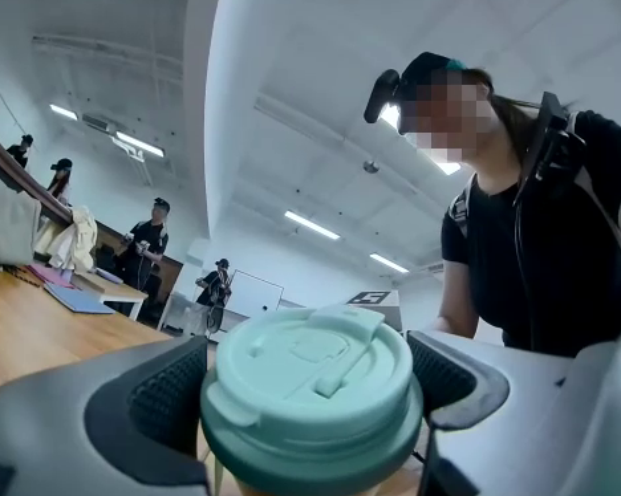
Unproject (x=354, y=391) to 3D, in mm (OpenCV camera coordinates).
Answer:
(18, 61, 73)

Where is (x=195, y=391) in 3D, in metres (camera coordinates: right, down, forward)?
(-0.060, 0.076, 0.085)

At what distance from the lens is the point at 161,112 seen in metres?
2.62

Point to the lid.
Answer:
(312, 377)

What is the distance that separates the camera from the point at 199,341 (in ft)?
0.30

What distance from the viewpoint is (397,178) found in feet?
10.07

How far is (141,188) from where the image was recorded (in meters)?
3.73

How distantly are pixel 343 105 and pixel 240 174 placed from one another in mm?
2575

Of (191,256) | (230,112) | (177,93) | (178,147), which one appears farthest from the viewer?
(191,256)

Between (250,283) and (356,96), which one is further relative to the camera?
(250,283)

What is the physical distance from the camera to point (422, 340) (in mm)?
90

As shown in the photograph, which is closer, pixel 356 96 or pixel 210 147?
pixel 210 147

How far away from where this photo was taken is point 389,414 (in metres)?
0.07

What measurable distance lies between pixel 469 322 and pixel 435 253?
17.221 feet

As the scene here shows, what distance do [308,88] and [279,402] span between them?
2.99 meters

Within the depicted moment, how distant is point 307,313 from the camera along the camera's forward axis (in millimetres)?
115

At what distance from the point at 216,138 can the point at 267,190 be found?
7.847 ft

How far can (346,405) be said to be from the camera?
0.223ft
